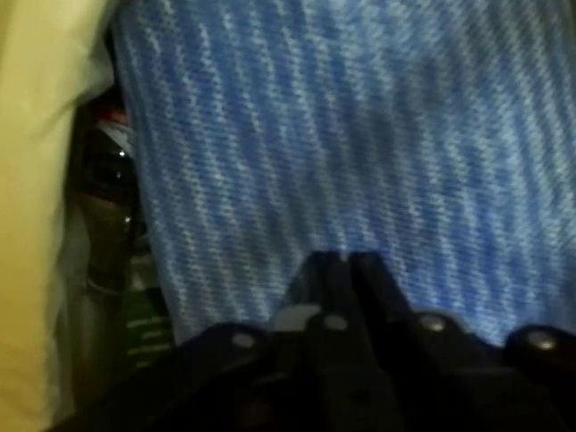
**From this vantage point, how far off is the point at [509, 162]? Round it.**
17 cm.

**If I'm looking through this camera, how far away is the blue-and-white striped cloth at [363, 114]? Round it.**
16 cm.

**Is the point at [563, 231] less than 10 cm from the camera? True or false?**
False.

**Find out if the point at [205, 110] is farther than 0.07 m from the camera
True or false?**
True.

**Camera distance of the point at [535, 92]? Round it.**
17 cm.

